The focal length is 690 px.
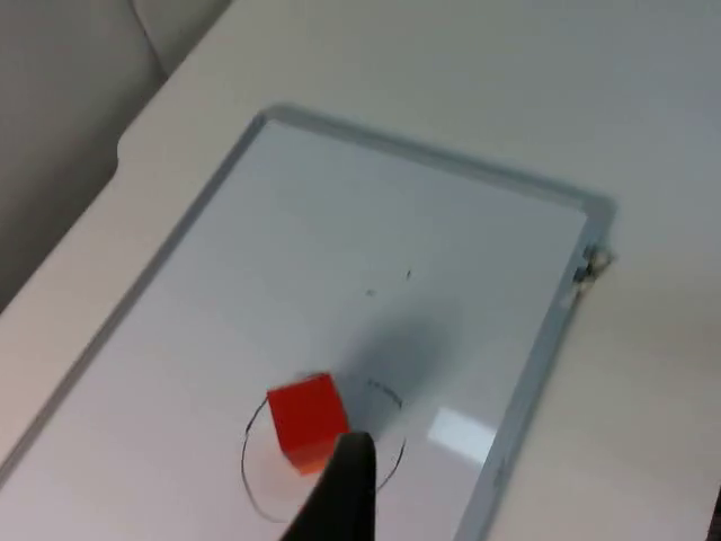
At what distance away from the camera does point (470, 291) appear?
639mm

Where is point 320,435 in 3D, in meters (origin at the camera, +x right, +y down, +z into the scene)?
(-0.030, 0.106, 0.481)

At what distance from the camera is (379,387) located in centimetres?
59.9

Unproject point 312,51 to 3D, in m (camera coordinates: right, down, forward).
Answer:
(-0.062, -0.280, 0.839)

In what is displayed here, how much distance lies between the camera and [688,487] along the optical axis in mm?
537

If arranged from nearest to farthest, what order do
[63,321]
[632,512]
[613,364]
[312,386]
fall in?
[312,386] → [632,512] → [613,364] → [63,321]

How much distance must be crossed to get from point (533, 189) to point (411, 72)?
21.9cm

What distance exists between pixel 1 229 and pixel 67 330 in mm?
147

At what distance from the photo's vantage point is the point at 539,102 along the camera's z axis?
0.755 metres

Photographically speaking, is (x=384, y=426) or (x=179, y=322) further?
(x=179, y=322)

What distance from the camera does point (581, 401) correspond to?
0.580m

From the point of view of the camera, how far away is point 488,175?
70.6cm

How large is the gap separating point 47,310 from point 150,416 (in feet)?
0.567

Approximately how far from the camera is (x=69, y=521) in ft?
1.883

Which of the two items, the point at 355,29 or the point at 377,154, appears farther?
the point at 355,29

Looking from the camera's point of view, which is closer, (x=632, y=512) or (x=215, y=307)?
(x=632, y=512)

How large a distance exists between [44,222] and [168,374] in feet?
0.907

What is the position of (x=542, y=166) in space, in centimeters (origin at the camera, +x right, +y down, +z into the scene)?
(18.3, -12.0, 71.1)

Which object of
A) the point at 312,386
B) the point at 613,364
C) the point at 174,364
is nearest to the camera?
the point at 312,386

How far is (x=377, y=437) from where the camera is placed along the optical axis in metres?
0.576

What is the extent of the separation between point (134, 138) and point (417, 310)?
0.403m

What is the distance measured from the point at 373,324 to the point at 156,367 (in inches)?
8.00

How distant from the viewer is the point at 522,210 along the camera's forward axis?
0.679m
